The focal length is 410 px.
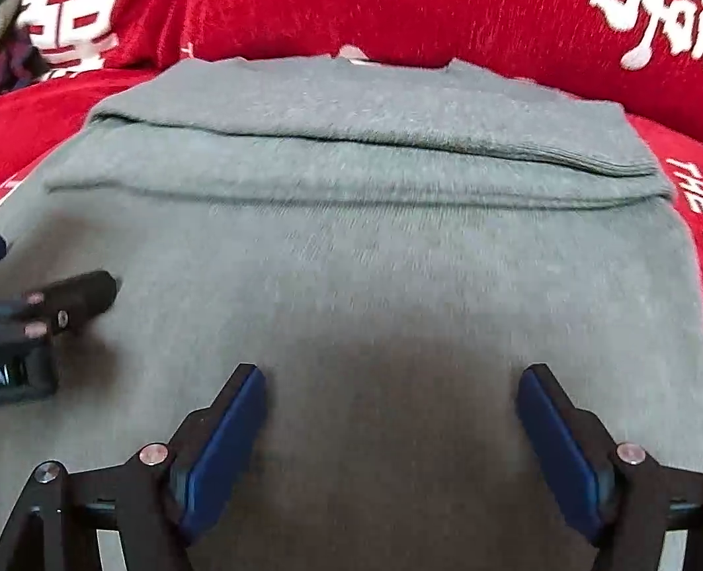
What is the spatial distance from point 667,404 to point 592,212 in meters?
0.100

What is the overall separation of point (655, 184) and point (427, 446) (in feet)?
0.570

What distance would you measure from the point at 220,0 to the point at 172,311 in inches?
17.66

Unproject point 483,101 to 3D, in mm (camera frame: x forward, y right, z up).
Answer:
(241, 86, 122)

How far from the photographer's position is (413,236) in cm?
15.9

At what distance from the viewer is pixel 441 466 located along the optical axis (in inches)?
4.00

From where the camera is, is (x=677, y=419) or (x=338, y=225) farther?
(x=338, y=225)

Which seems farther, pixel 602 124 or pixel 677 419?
pixel 602 124

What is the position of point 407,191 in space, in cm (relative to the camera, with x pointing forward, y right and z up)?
(17.4, 2.4, 4.1)

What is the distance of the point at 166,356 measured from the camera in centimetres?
12.9

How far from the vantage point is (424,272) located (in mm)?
146

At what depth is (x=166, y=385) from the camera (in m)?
0.122

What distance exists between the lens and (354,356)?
0.126 metres

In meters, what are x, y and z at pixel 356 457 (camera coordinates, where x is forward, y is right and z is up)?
(0.105, 0.001, -0.047)

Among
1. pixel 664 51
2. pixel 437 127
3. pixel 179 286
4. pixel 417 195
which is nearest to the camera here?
pixel 179 286

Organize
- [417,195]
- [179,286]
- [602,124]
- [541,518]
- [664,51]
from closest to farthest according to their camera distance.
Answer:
[541,518] → [179,286] → [417,195] → [602,124] → [664,51]

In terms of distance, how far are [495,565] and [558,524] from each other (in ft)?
0.069

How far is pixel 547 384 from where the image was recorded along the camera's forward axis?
0.095 m

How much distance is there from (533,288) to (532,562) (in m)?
0.095

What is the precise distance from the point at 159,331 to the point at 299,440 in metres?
0.066

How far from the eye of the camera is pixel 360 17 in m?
0.366

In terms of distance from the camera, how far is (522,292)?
13.7cm
